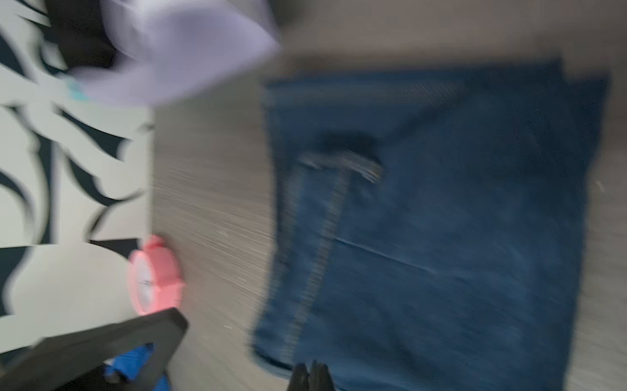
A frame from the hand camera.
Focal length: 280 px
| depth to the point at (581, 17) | 16 centimeters |
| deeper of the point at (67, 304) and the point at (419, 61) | the point at (67, 304) |
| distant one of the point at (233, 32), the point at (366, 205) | the point at (233, 32) |
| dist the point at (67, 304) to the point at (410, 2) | 67 centimeters |
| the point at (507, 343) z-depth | 14 centimeters |
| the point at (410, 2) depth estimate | 22 centimeters |
